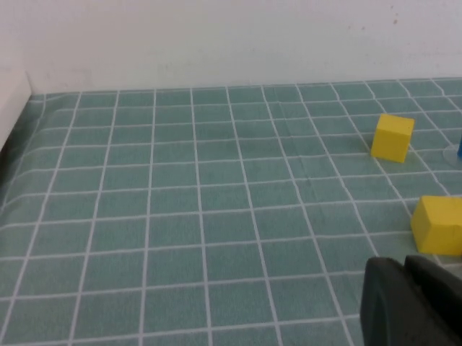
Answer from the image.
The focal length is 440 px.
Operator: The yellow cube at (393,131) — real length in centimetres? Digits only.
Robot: 5.0
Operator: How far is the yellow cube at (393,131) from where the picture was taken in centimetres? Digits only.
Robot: 47.5
